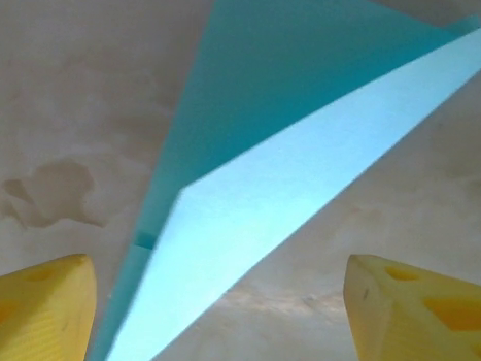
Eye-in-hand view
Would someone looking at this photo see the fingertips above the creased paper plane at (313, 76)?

No.

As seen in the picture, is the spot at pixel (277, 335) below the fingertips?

Yes.

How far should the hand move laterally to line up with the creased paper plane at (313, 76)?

Approximately 0.030 metres to the right.

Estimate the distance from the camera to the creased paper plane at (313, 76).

It's roughly 0.128 metres from the lens.

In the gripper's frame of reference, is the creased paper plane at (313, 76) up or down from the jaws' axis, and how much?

Should be 0.029 metres up.

